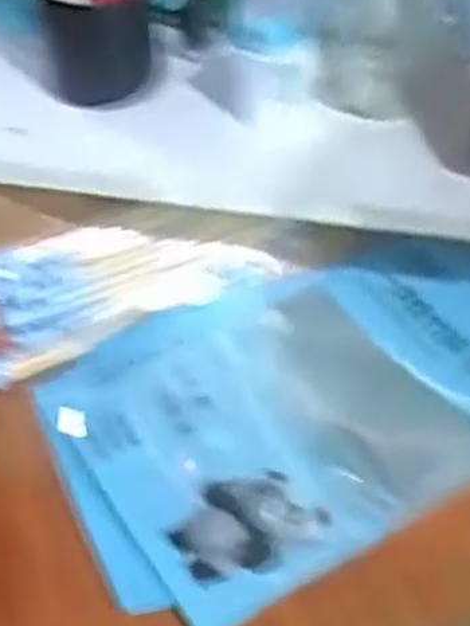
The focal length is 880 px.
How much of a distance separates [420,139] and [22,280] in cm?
29.1

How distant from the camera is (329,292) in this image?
0.65 metres

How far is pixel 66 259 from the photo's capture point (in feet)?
2.13

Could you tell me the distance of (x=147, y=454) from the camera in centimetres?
54.7

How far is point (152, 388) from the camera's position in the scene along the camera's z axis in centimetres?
58.4

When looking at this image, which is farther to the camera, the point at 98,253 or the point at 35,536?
the point at 98,253

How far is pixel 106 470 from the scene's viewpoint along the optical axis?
0.54 meters

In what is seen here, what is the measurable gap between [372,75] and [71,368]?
11.32 inches

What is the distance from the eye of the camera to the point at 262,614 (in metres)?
0.47

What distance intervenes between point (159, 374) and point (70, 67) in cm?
27.3

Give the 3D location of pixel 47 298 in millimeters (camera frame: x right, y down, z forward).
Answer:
(-135, -9, 638)

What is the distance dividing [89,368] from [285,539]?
0.19 m

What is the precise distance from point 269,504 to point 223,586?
2.42 inches

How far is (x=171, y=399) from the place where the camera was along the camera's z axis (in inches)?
22.73

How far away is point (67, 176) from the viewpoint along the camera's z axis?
585 millimetres

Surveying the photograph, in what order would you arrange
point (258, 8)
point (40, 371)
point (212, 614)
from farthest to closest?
1. point (258, 8)
2. point (40, 371)
3. point (212, 614)

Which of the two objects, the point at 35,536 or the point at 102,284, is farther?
the point at 102,284

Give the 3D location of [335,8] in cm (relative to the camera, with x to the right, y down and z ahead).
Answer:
(7.2, -21.6, 67.6)

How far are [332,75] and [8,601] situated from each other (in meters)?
0.40

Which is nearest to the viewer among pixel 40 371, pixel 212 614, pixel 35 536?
pixel 212 614

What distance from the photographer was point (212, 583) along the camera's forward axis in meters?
0.48

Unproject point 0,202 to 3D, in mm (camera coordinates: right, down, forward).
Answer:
(-168, -77, 645)
